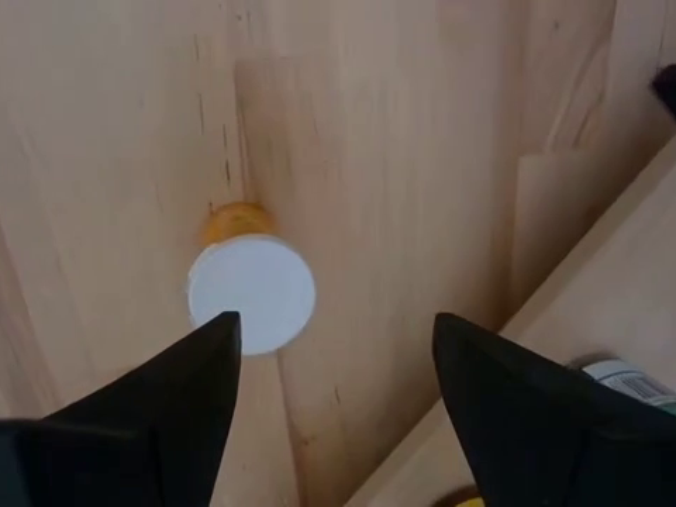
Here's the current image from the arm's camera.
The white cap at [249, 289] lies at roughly 15.6 centimetres from the camera.
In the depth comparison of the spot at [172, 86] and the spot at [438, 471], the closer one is the spot at [172, 86].
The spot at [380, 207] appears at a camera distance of 23.2 centimetres.
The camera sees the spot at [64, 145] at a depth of 18.3 centimetres.
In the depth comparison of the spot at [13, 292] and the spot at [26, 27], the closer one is the spot at [26, 27].
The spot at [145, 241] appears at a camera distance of 20.5 centimetres.
